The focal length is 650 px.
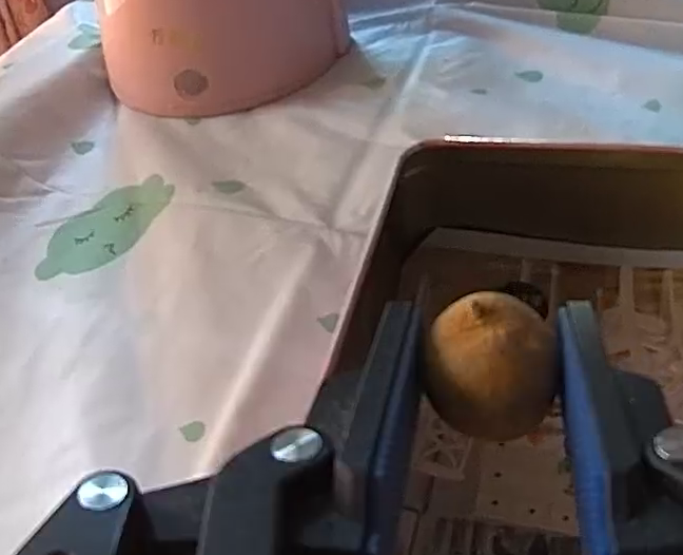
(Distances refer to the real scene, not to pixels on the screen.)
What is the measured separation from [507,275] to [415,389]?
0.336 ft

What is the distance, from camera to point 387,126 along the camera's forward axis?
0.914ft

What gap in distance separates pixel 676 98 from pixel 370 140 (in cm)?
14.3

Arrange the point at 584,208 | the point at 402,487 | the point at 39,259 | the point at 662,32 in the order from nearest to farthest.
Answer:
1. the point at 402,487
2. the point at 584,208
3. the point at 39,259
4. the point at 662,32

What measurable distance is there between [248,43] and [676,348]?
233 mm

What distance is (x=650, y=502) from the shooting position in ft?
0.238

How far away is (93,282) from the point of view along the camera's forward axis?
23.7cm

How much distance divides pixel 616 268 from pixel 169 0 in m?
0.230

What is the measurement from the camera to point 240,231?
24.2 cm

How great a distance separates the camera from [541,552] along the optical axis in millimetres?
141

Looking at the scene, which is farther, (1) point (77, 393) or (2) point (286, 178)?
(2) point (286, 178)

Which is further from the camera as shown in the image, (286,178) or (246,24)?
(246,24)

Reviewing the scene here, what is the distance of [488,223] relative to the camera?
206mm

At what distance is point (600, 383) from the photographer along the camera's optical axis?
0.090 meters

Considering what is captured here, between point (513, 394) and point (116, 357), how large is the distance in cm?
14.9

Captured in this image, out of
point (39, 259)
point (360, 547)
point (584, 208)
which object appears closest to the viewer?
point (360, 547)

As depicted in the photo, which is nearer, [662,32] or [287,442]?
[287,442]

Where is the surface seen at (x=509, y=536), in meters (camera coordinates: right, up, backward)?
(0.037, -0.065, -0.145)

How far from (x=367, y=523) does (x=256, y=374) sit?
121 millimetres

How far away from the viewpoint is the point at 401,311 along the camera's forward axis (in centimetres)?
11.6

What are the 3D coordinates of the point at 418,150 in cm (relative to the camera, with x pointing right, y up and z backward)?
(2.3, 3.8, -18.7)

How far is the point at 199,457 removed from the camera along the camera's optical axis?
17.7 centimetres

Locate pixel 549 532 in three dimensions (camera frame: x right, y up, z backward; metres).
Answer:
(0.047, -0.064, -0.144)
